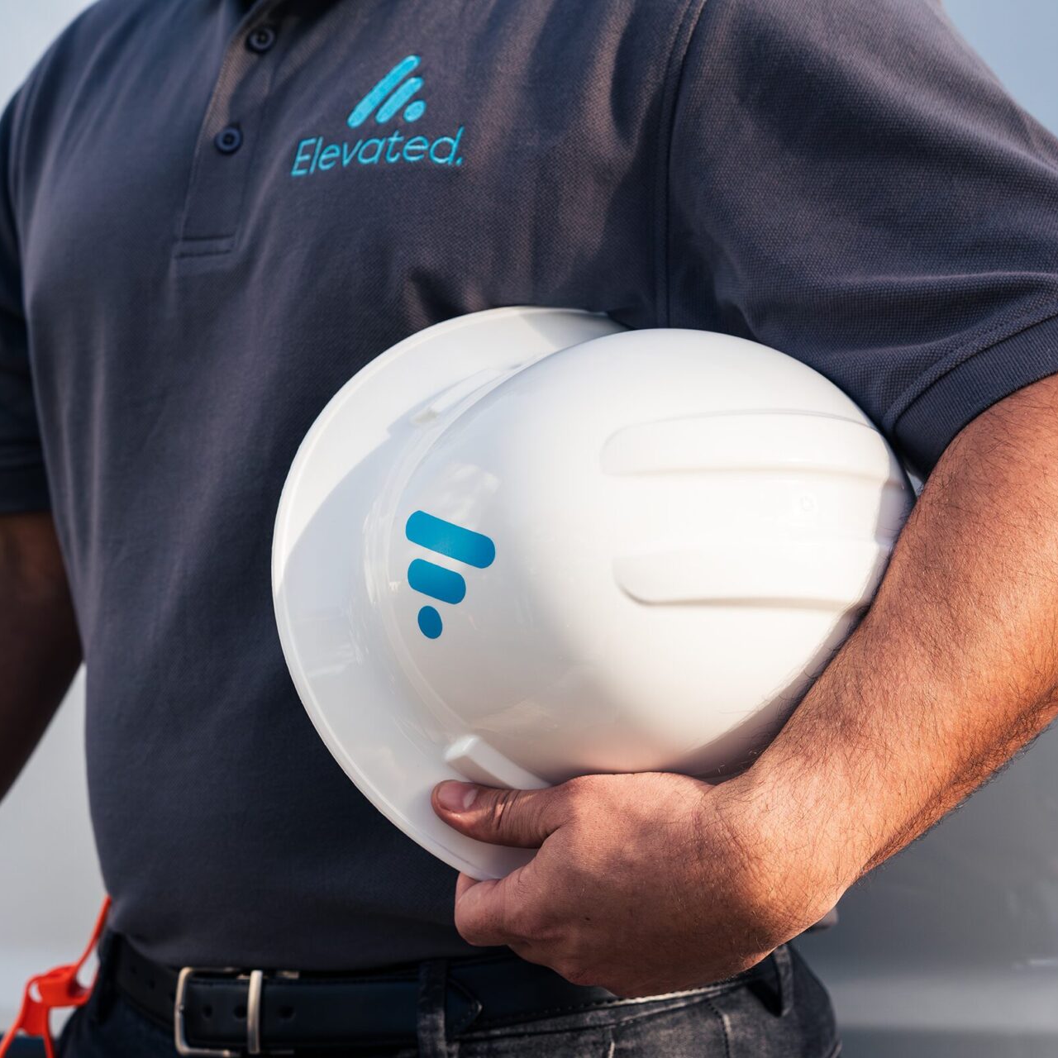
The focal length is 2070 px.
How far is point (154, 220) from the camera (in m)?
1.17
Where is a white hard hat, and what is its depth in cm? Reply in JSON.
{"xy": [572, 555], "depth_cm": 85.7}
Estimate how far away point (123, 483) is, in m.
1.16
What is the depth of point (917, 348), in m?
0.88
